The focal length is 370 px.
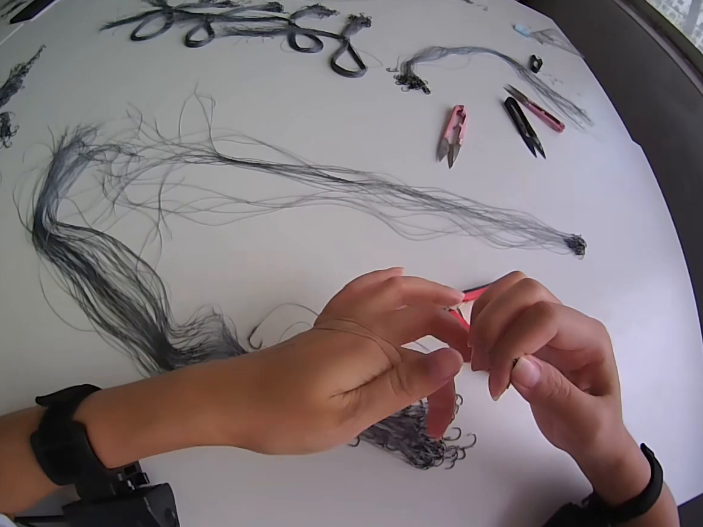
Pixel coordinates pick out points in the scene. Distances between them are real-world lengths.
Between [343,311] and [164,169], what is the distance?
0.20 m

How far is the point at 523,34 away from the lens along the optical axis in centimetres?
63.4

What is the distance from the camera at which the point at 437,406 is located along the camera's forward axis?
0.580 ft

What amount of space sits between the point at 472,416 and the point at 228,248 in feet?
0.71

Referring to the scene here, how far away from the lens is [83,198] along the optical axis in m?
0.25

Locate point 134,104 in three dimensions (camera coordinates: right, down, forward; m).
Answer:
(-0.220, -0.165, 0.307)

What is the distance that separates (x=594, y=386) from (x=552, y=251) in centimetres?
22.1

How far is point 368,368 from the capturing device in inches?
5.84

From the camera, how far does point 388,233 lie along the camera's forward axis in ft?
0.97

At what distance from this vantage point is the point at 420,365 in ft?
0.47

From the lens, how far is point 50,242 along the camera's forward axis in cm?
22.5

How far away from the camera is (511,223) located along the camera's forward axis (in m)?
0.33

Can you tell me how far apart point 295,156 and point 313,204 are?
53 mm

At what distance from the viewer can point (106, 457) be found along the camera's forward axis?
4.95 inches

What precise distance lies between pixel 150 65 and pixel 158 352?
0.33 metres

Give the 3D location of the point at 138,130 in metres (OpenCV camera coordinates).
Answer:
(-0.199, -0.128, 0.292)

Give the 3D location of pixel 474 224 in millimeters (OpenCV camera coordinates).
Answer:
(111, -35, 320)
